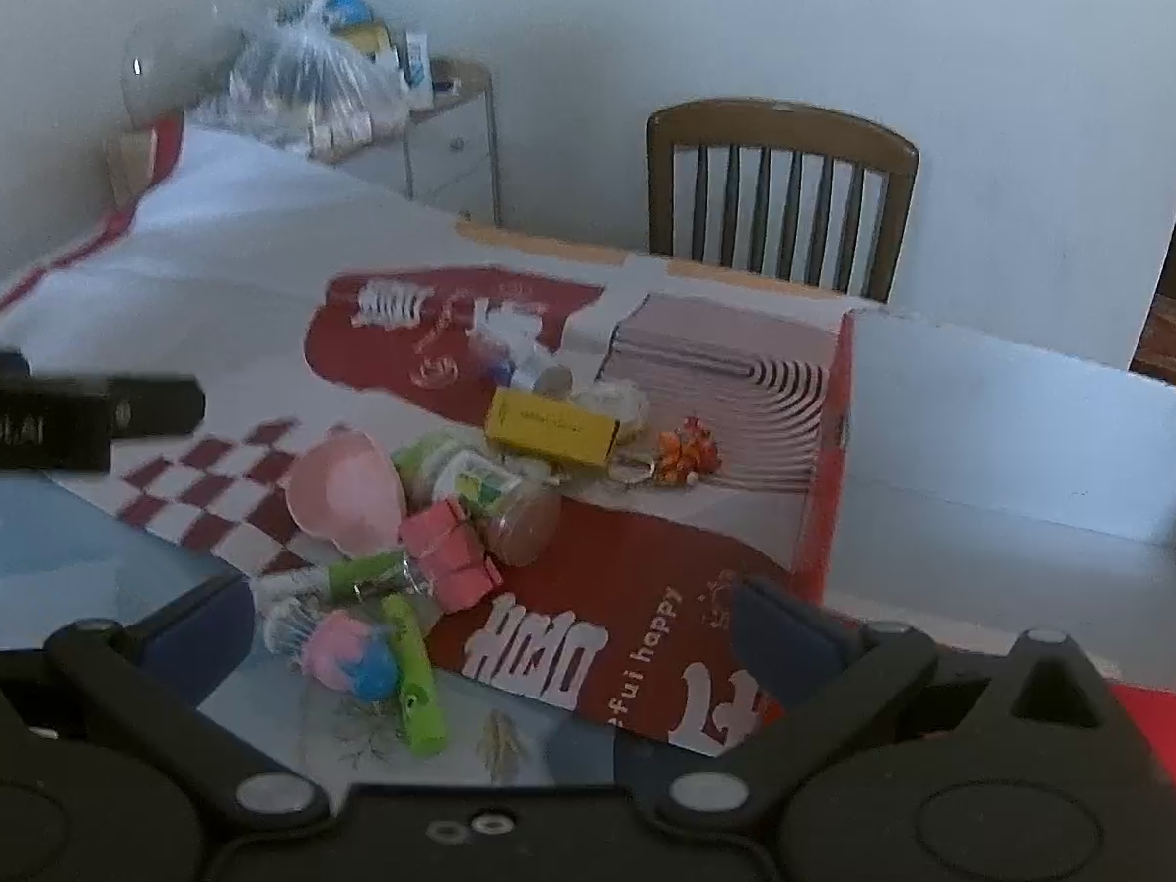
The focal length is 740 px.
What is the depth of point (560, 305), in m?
0.579
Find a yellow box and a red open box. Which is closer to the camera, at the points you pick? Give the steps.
Yellow box: at (553, 426), depth ≈ 41.0 cm
Red open box: at (1034, 447), depth ≈ 34.1 cm
Depths: 34.1 < 41.0
Closer: red open box
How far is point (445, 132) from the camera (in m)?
1.164
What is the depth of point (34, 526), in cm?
41.8
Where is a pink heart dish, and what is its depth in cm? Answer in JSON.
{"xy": [345, 494], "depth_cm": 38.9}
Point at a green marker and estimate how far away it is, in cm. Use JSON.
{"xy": [335, 578], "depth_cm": 35.6}
